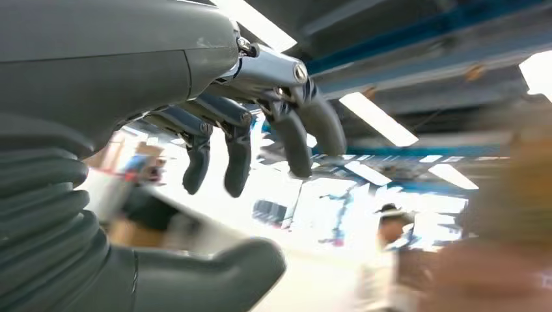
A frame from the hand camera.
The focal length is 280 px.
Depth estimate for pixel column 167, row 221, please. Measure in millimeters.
I'd say 941mm.
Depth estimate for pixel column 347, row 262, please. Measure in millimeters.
I'd say 407mm.
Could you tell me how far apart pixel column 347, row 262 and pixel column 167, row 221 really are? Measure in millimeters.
That's roughly 716mm.
